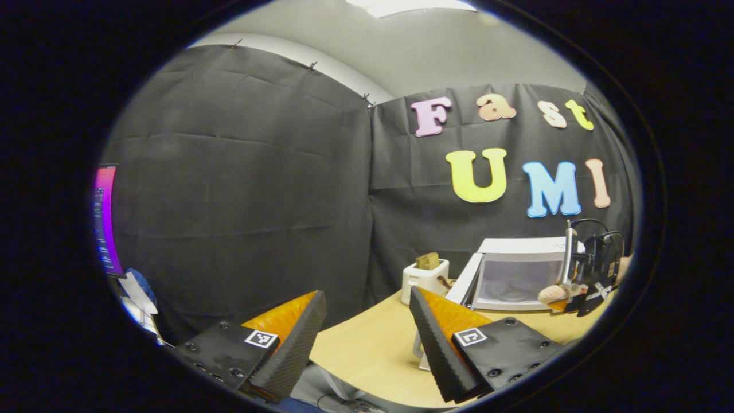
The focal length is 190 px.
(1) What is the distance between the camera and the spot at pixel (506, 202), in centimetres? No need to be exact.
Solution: Roughly 76 centimetres from the viewpoint.
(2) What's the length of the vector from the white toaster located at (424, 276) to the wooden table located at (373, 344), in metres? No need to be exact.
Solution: Close to 0.32 metres.
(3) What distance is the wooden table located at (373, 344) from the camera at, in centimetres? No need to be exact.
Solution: 39 centimetres from the camera.
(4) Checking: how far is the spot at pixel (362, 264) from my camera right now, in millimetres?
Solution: It's 1069 millimetres away.
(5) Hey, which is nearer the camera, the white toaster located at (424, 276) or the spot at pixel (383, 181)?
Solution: Should be the white toaster located at (424, 276).
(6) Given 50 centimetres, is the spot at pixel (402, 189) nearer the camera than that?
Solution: No.
